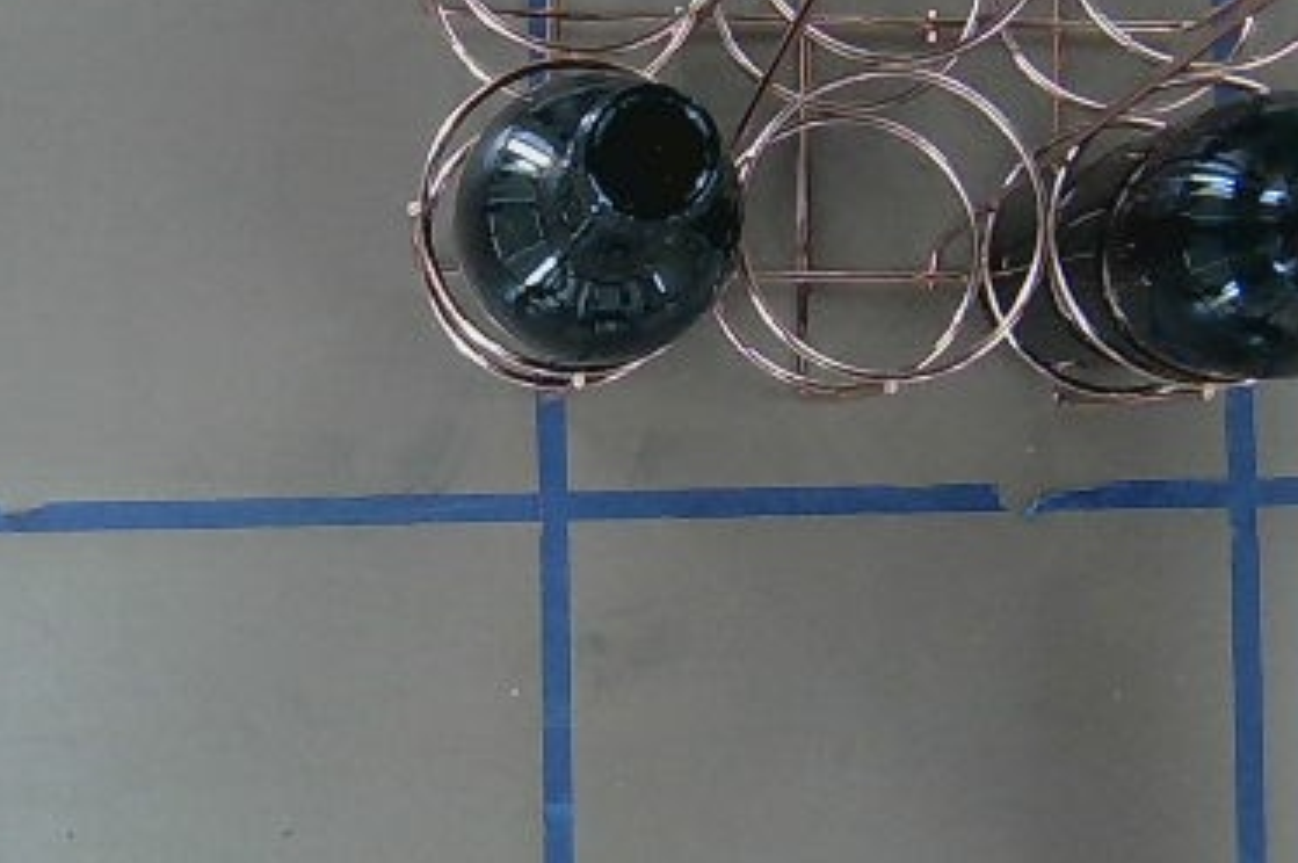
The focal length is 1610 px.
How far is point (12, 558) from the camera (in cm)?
54.8
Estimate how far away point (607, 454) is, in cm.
55.1
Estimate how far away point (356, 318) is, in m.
0.55
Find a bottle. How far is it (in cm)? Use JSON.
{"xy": [642, 193], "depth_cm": 29.9}
